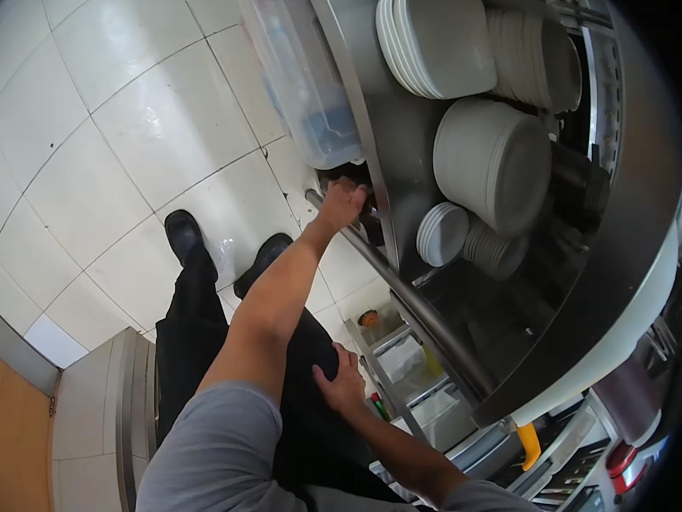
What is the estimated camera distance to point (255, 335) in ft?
1.00

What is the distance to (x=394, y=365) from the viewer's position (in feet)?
4.20

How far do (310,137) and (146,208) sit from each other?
2.004ft

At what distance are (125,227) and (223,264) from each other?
375 millimetres

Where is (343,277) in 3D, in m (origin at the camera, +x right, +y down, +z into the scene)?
(0.014, 0.100, 1.209)

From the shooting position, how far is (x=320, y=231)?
476 millimetres

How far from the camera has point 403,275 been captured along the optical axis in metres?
0.49

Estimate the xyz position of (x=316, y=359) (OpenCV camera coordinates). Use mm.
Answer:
(-55, 254, 613)

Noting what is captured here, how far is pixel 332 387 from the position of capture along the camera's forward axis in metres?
0.50

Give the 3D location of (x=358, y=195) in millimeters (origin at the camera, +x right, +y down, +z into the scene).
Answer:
(36, -117, 501)

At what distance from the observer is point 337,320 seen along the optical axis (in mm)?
1381

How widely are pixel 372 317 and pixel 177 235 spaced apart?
1053mm

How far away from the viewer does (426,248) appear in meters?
0.43

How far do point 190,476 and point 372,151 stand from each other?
417 mm

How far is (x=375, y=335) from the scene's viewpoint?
1.52 meters

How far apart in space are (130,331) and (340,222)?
0.98 m

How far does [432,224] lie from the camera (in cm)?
40.9
